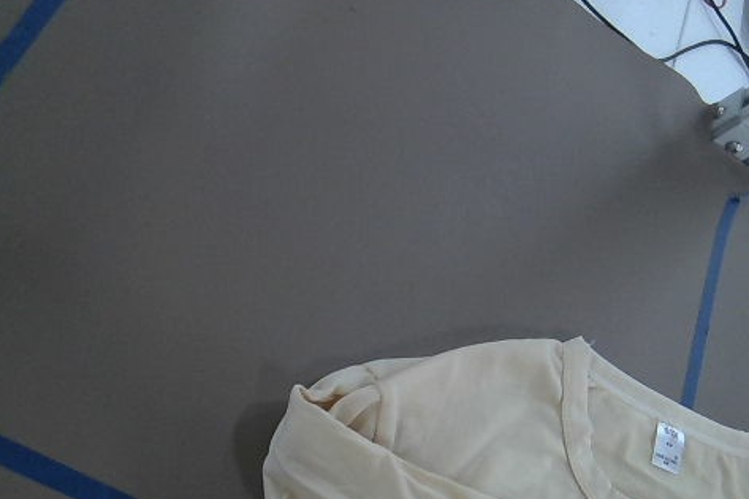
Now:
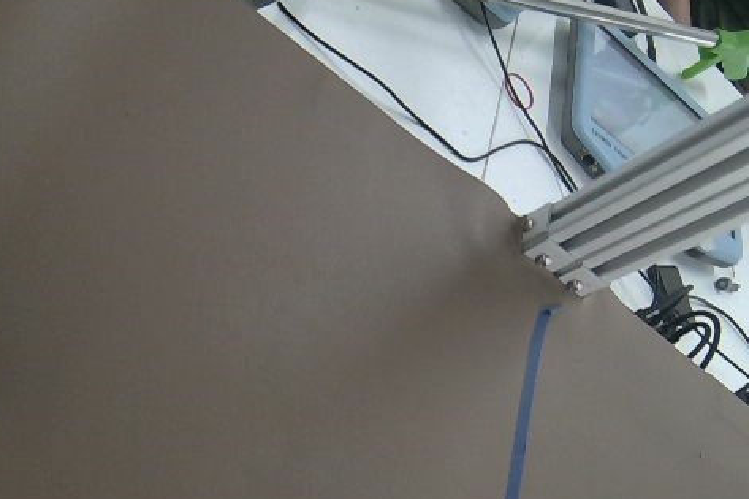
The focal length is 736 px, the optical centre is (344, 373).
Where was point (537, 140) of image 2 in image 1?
[730, 40]
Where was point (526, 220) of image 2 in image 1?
[717, 108]
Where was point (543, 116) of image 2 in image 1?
[737, 15]
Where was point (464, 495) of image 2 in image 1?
[645, 361]
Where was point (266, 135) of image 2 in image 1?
[468, 28]
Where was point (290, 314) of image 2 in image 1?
[488, 189]
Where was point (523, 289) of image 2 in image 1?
[711, 176]
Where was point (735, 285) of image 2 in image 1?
out of view
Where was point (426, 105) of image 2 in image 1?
[613, 7]
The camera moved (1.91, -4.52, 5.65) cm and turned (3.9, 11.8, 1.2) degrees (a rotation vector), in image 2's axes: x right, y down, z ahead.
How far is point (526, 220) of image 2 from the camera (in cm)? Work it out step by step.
Same point in image 1: (717, 108)
Lens distortion: small
With the camera's turn undone = (717, 108) rotated by (-3.9, -11.8, -1.2) degrees = (532, 175)
Shift in y = 175 - 220 = -45 px
Pixels from centre = 175 - 373 = -198 px
Depth = (focal length * move down - pixels from centre * move ahead) / shift = (736 * (-4.52) - (-198) * 5.65) / (-45) = (-3326.72 - (-1118.7)) / (-45) = -2208.02 / (-45) = 49.1 cm
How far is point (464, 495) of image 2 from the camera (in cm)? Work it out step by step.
Same point in image 1: (645, 361)
Lens distortion: small
With the camera's turn undone = (645, 361) rotated by (-3.9, -11.8, -1.2) degrees = (480, 406)
Shift in y = 406 - 495 = -89 px
Pixels from centre = 406 - 373 = 33 px
Depth = (focal length * move down - pixels from centre * move ahead) / shift = (736 * (-4.52) - 33 * 5.65) / (-89) = (-3326.72 - 186.45) / (-89) = -3513.17 / (-89) = 39.5 cm
